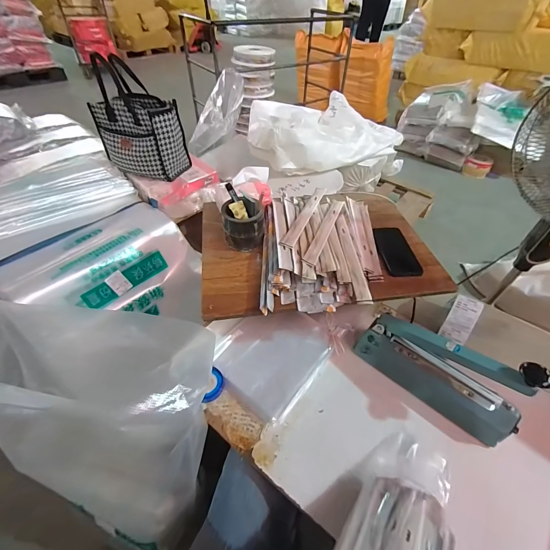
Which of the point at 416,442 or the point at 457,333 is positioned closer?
the point at 416,442

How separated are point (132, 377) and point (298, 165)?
48.28 inches

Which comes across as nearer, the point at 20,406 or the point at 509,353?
the point at 20,406

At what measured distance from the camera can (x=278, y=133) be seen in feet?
4.360

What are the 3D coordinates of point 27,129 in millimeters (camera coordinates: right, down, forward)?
(-1794, -1056, 2108)

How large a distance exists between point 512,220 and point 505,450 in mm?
1642

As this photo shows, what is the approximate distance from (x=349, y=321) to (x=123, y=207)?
2.920 feet

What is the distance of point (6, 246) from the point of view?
877 mm

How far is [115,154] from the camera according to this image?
110.3 centimetres

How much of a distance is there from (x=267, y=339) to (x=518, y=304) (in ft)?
4.294

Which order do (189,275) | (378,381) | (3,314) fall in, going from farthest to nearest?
1. (189,275)
2. (378,381)
3. (3,314)

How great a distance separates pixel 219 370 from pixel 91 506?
313mm

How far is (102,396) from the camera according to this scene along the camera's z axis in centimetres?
61.9

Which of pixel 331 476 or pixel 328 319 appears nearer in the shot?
pixel 331 476

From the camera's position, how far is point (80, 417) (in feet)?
1.919

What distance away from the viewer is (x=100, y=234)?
3.128 feet

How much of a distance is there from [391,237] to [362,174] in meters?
1.131

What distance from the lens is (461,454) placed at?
55.1cm

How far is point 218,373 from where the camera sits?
2.051ft

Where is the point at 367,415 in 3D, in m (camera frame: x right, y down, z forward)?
(0.190, 0.288, 0.596)

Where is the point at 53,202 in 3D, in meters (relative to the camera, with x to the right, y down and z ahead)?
(-0.759, -0.248, 0.994)

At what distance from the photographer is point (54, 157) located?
1.947 metres

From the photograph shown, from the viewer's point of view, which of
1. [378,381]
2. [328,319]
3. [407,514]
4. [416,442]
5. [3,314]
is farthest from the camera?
[328,319]
